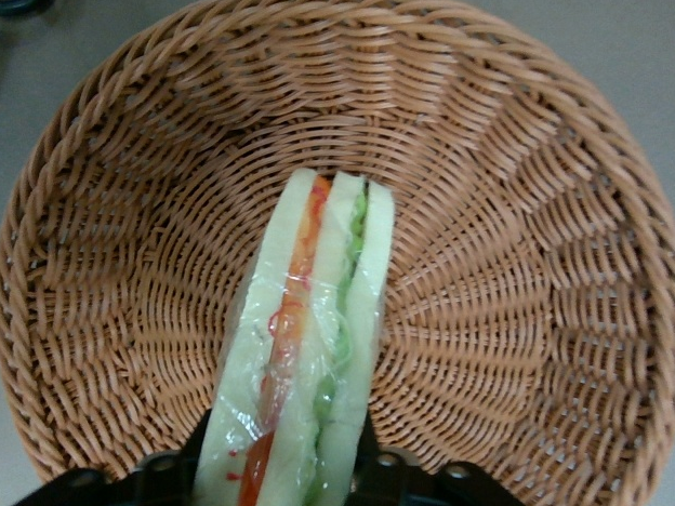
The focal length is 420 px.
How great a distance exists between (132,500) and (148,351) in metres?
0.135

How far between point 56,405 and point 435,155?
21.5cm

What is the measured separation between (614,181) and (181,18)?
6.85 inches

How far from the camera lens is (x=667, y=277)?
0.157 meters

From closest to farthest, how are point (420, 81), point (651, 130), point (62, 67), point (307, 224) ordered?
point (307, 224) → point (420, 81) → point (651, 130) → point (62, 67)

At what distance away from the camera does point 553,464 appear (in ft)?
0.637

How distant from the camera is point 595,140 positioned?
151 millimetres

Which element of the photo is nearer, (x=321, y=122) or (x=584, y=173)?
(x=584, y=173)

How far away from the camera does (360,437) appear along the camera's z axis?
0.130 m

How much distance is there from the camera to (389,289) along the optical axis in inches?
8.25

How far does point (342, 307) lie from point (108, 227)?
130 millimetres

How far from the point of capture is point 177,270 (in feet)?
0.714

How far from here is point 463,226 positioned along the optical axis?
0.201 meters

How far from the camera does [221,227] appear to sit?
214mm

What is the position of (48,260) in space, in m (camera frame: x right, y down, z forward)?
(-0.129, 0.003, 0.188)

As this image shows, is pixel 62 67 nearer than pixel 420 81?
No

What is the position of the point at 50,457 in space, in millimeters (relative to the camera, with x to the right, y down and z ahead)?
(-132, 95, 193)
